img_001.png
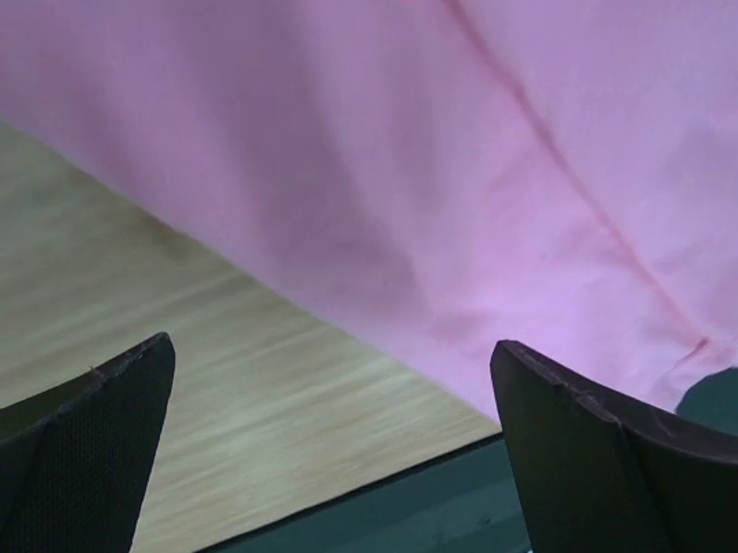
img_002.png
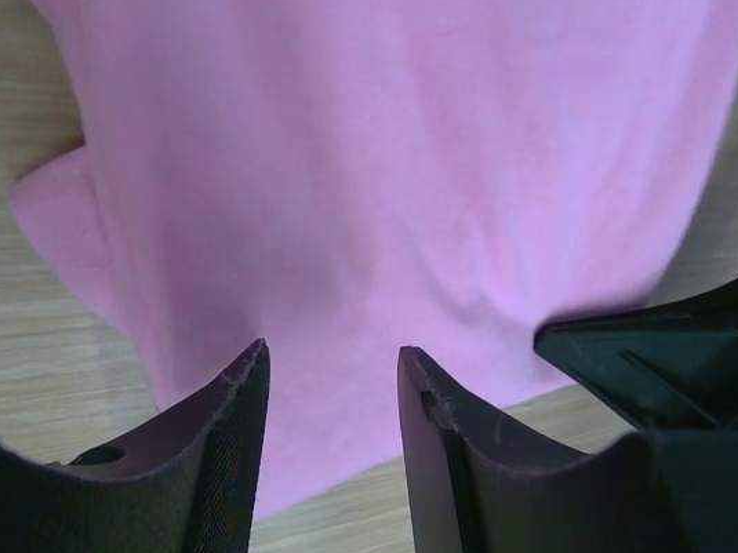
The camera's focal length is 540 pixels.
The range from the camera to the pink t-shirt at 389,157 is 0.178 m.
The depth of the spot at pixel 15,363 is 0.163 m.
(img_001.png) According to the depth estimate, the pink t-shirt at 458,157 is 0.165 m from the camera.
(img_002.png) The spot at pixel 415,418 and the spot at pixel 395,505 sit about 0.197 m from each other.
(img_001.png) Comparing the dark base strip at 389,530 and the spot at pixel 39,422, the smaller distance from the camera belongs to the spot at pixel 39,422.
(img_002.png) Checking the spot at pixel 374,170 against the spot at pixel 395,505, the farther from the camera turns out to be the spot at pixel 395,505.
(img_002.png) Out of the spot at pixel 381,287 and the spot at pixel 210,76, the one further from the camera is the spot at pixel 381,287.
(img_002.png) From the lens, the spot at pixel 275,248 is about 0.177 m away.
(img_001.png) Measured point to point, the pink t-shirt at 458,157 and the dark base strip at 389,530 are 0.190 m apart.
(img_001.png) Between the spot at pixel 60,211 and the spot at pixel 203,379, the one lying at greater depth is the spot at pixel 203,379.
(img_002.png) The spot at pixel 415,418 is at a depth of 0.107 m.
